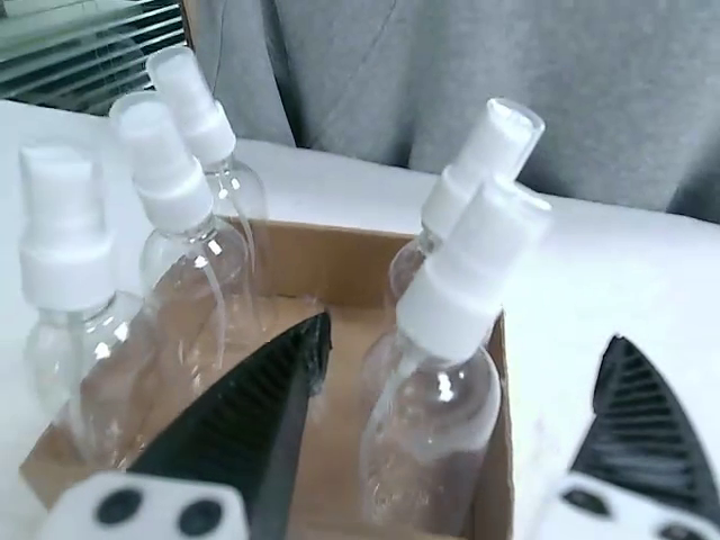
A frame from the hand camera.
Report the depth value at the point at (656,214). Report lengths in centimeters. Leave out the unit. 40.9
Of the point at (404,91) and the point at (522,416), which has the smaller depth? point at (522,416)
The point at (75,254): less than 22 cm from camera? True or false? True.
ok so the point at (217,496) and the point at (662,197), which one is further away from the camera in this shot point at (662,197)
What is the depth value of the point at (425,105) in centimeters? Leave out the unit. 38.3
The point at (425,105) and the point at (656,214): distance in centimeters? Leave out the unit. 20.6
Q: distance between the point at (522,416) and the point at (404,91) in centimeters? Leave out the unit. 25.0
